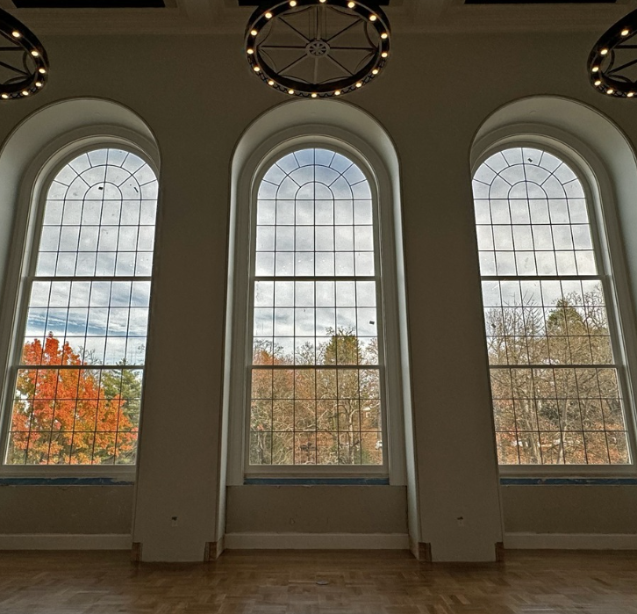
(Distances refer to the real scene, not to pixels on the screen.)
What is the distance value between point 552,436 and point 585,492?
27.3 inches

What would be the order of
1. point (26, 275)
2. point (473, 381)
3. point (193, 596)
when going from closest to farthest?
point (193, 596) < point (473, 381) < point (26, 275)

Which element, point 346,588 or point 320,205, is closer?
point 346,588

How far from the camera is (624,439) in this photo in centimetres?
583

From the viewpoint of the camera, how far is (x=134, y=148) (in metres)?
6.89

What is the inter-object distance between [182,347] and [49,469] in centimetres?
226

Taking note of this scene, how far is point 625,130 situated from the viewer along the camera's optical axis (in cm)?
623

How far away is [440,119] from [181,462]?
524 cm

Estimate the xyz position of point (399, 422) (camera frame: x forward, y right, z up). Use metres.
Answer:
(5.81, 0.99, -1.41)

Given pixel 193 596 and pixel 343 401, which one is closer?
pixel 193 596

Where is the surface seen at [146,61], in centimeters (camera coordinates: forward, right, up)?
(649, -230, 329)

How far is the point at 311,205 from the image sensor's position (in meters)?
6.83

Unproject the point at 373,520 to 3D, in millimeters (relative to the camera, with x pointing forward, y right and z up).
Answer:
(5490, 631, -2461)

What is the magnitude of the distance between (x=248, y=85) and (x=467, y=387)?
4706 millimetres

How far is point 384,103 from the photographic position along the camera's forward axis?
635 centimetres

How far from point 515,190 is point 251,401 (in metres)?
4.71

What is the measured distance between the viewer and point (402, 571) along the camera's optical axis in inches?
177

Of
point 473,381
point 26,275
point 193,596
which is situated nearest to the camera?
point 193,596

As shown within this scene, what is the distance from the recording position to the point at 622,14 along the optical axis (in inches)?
255

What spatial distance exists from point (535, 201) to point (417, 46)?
2.68 meters

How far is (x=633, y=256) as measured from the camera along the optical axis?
6174 mm

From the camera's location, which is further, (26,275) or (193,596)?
(26,275)

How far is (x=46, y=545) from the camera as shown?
5.33 metres
